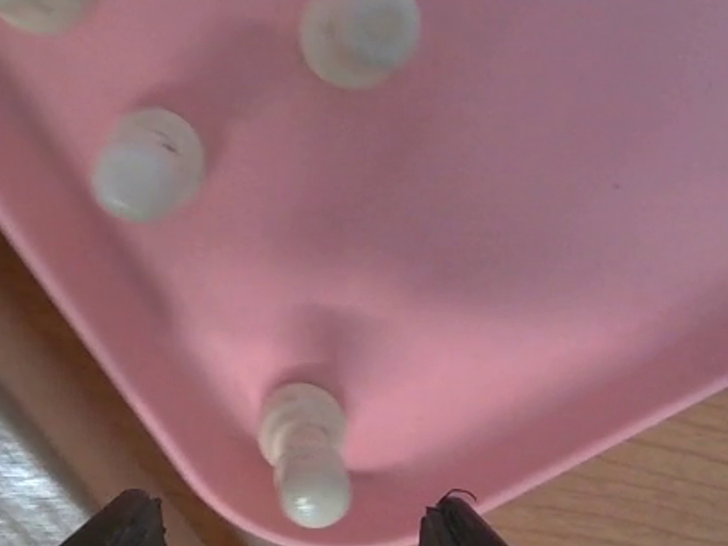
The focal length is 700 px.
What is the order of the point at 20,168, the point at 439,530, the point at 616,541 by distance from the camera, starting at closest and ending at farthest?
the point at 439,530 → the point at 20,168 → the point at 616,541

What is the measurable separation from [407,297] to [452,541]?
2.14 inches

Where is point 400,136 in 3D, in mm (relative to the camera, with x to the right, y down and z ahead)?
(6, -23, 118)

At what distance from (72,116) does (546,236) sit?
83 mm

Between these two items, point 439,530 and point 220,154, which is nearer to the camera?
point 439,530

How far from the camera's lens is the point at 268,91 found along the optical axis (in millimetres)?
112

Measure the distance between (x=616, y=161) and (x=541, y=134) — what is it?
15mm

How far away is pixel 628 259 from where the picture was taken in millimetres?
131

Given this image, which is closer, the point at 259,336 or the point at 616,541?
the point at 259,336

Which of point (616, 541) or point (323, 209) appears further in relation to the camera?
point (616, 541)

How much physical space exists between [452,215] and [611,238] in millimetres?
29

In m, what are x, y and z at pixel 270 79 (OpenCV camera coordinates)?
(-0.015, -0.031, 0.111)

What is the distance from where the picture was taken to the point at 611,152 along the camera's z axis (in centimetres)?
12.4

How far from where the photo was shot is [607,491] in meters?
0.149

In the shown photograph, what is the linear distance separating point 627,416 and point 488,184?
0.048 m

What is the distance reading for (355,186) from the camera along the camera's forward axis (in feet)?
0.390

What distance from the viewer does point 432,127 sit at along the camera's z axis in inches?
4.65

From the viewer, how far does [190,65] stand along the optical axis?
0.109 m

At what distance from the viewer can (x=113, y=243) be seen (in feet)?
0.373

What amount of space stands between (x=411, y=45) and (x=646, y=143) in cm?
5.6

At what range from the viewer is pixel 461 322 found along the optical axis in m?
0.129

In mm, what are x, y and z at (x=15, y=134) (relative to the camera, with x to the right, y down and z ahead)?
(-54, -22, 104)

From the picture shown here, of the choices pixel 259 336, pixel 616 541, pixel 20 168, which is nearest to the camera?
pixel 20 168
